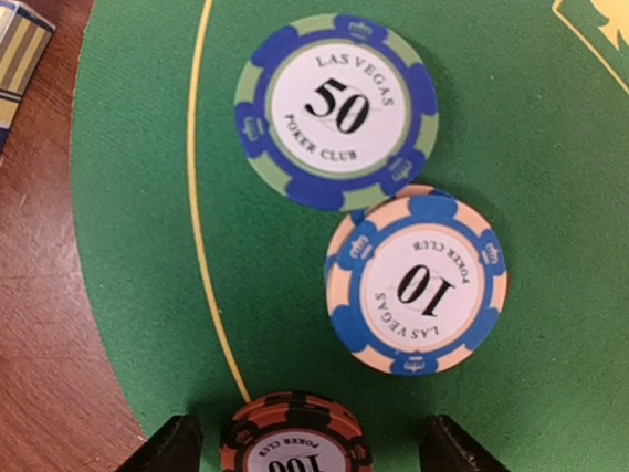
- Does the TCP fall short of the chip near (336, 108) after 20 millimeters along its heading?
(1) No (2) Yes
- 1
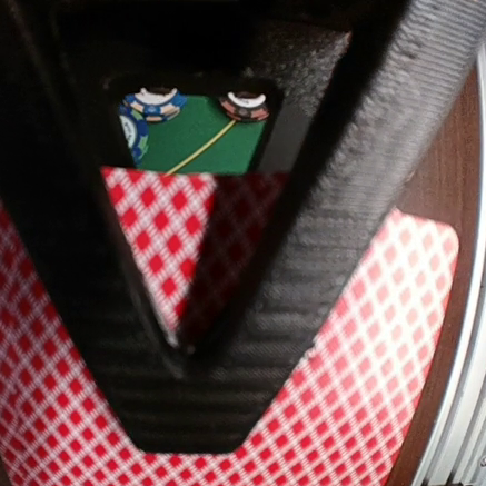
- Does the TCP fall short of the chip near (243, 106) after 320 millimeters along its heading?
(1) No (2) Yes
- 1
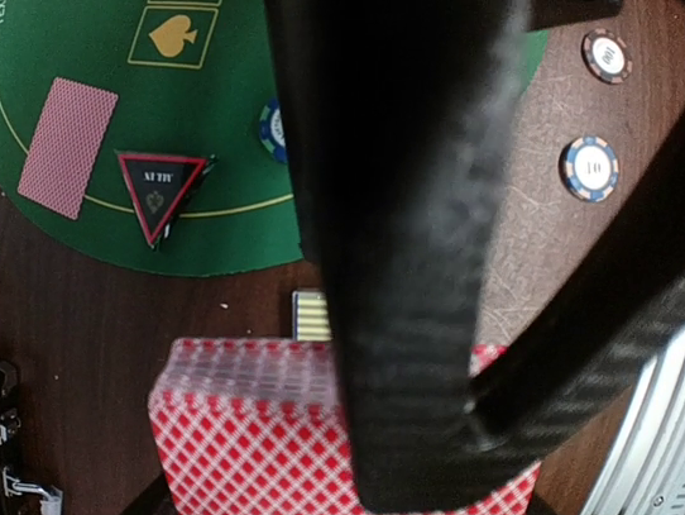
- Does the TCP fall short of the chip near (590, 166) after 81 millimeters along its heading?
(1) Yes (2) No
- 1
